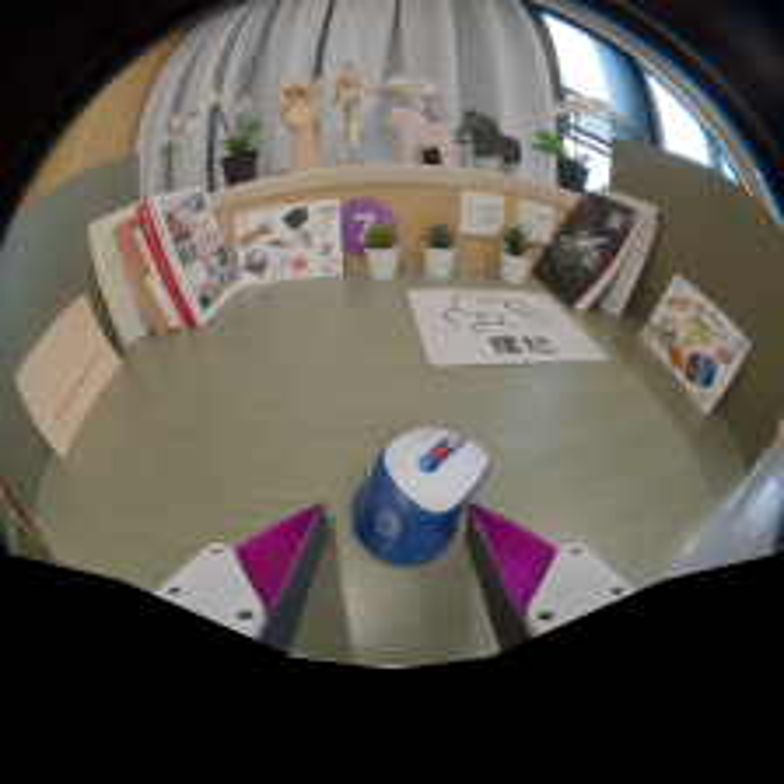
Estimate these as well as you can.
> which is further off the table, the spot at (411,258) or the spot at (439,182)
the spot at (439,182)
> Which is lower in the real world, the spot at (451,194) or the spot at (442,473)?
the spot at (442,473)
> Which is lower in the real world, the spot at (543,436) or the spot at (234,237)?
the spot at (543,436)
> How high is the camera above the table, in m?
approx. 0.20 m
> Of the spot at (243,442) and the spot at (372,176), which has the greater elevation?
the spot at (372,176)
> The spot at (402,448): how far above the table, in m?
approx. 0.04 m
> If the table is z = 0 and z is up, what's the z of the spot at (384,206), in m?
approx. 0.13 m
